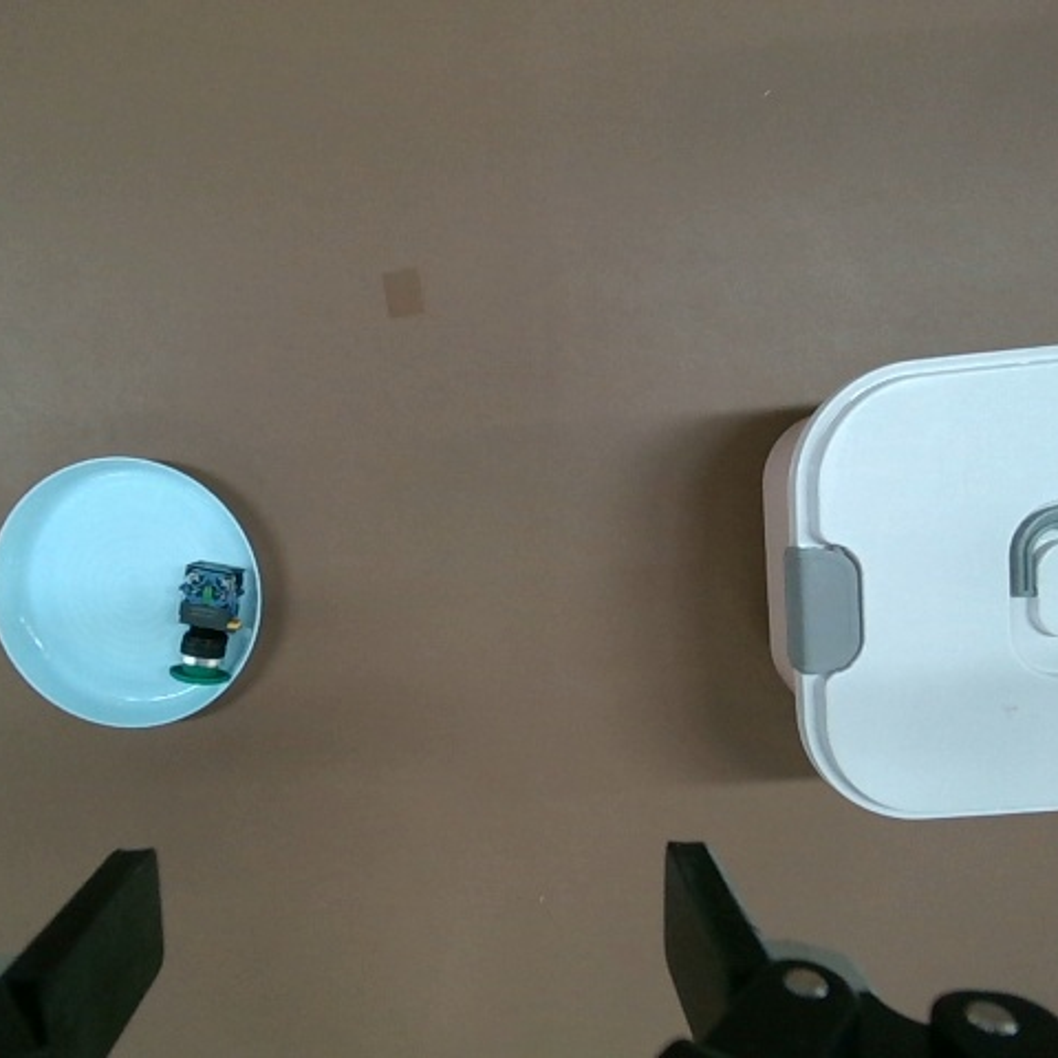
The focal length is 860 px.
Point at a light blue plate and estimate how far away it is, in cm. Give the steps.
Location: (95, 549)
Endpoints: (124, 459), (124, 726)
Size in the image = 726 − 459 = 267 px
Real size ≈ 18.4 cm
Depth = focal length × real size / size in the image = 860 × 18.4 / 267 = 59.3 cm
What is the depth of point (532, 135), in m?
0.549
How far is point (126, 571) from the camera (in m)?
0.589
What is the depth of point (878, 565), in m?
0.426
